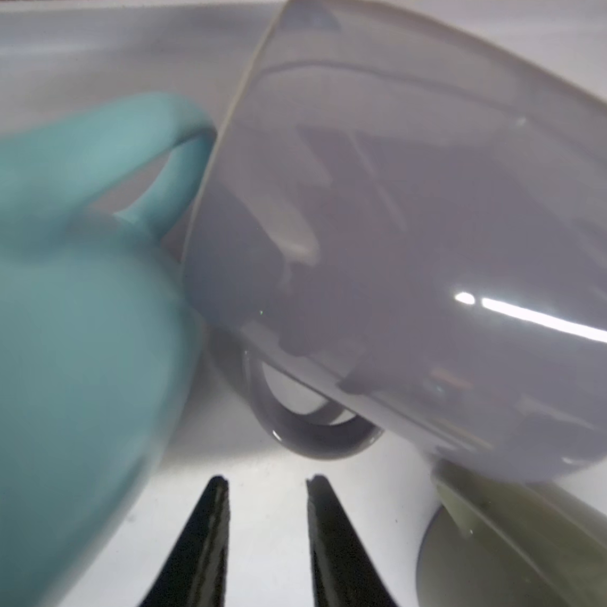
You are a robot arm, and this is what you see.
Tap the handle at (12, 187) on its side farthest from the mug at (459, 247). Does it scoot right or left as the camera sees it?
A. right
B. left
A
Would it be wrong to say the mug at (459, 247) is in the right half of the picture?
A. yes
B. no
B
